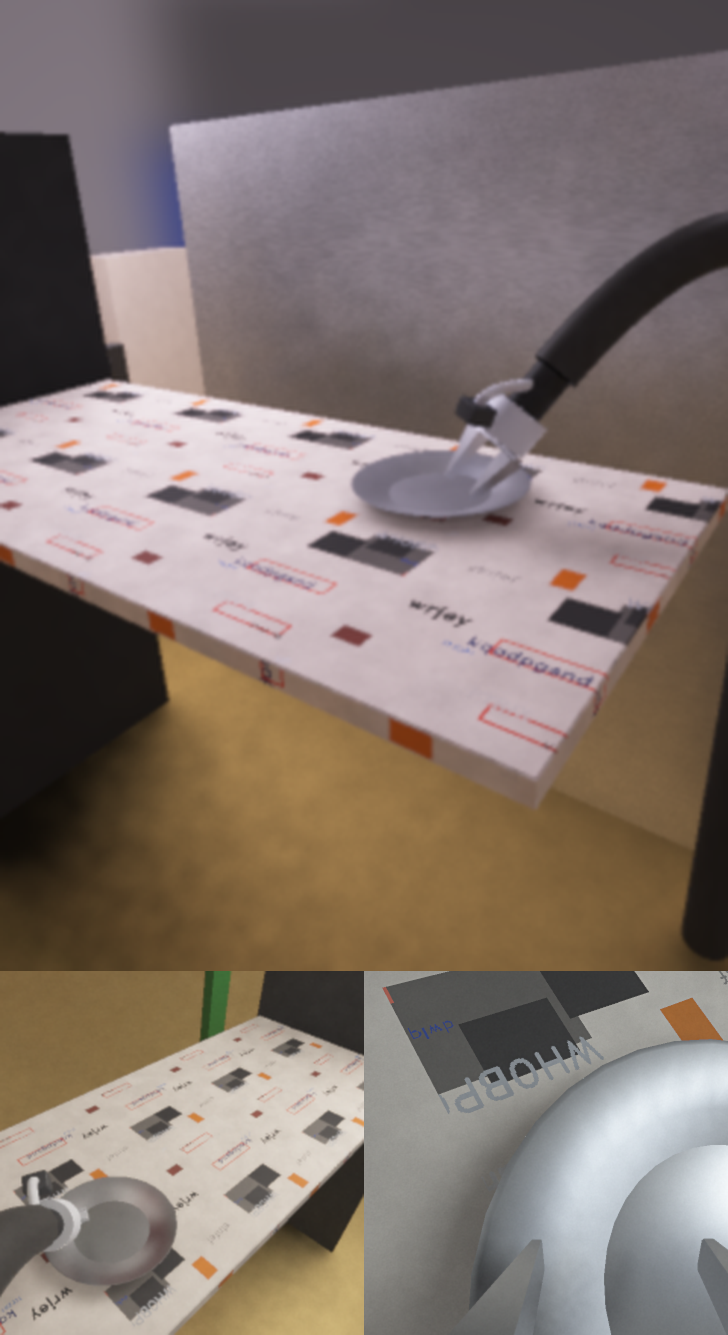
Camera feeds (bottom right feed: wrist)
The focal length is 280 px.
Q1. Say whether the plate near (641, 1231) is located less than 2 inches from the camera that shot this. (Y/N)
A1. N

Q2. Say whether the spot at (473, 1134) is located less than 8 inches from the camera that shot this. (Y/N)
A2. Y

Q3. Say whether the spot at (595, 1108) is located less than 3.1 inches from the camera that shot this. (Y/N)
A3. N

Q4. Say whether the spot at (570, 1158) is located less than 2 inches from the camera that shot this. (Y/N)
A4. N

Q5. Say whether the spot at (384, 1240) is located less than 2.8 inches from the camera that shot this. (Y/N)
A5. N

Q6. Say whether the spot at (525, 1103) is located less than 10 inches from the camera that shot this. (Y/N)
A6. Y

